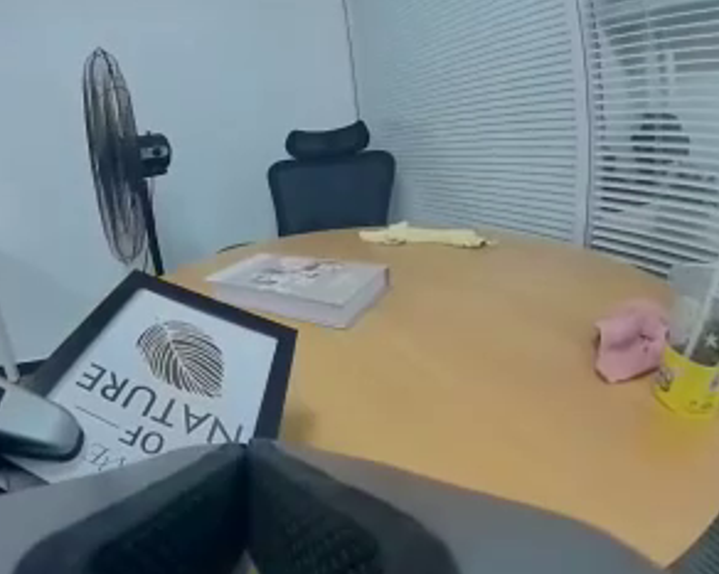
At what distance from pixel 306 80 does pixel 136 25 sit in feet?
2.848

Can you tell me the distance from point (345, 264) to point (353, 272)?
43mm

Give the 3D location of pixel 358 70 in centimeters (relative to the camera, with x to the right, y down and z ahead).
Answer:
(3.3, -98.2, 156.6)

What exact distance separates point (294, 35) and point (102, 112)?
3.450 ft

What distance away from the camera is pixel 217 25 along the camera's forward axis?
142.8 centimetres

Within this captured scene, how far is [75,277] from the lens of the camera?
147.4 cm

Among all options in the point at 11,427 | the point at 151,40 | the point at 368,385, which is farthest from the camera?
the point at 151,40

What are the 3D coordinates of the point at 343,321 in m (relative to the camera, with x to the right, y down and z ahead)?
(-0.021, 0.047, 0.509)

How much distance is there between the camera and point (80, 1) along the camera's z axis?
1108 mm

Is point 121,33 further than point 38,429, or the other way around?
point 121,33

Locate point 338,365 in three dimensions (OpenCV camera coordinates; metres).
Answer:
(-0.022, 0.091, 0.431)

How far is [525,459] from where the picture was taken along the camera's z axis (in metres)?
0.298

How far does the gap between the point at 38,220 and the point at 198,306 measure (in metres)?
1.743

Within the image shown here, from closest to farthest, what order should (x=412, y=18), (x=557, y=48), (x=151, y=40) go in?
1. (x=557, y=48)
2. (x=412, y=18)
3. (x=151, y=40)

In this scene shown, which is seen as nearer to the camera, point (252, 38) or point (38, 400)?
point (38, 400)

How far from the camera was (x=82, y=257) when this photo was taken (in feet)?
4.799

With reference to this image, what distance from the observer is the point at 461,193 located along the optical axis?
1.234 meters

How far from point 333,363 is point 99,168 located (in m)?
1.176

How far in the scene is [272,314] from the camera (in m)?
0.560

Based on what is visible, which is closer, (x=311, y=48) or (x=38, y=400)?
(x=38, y=400)

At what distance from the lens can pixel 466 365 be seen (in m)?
0.429

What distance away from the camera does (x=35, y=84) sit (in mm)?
1132

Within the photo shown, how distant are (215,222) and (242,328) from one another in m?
1.557
